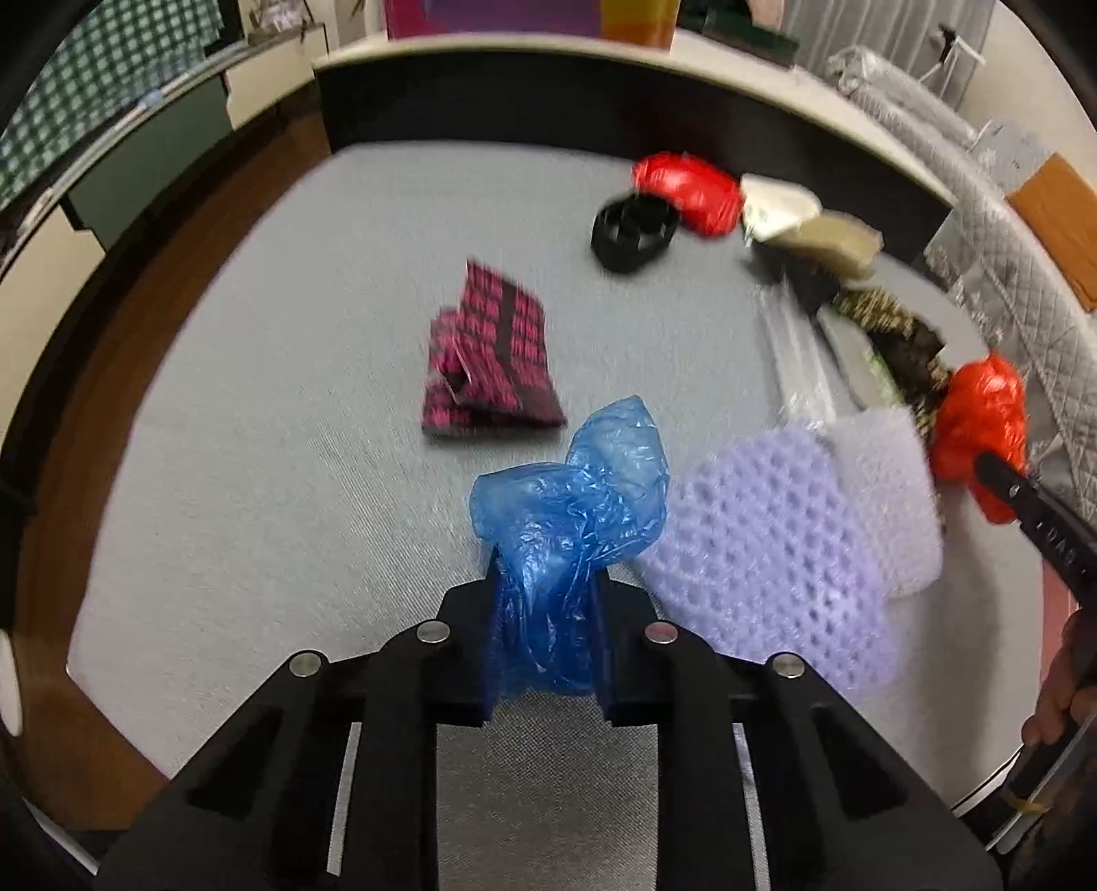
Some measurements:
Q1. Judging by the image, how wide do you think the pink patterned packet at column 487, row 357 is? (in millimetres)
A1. I'd say 52 millimetres.

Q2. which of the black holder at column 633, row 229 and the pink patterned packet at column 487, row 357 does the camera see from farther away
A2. Probably the black holder.

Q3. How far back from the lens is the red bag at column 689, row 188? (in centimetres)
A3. Maybe 23.0 centimetres.

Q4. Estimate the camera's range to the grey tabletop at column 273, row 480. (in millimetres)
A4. Maybe 154 millimetres.

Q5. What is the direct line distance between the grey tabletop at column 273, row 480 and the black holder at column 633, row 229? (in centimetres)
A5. Estimated: 21.8 centimetres.

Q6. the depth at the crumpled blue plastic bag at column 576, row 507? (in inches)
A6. Looks like 4.3 inches.

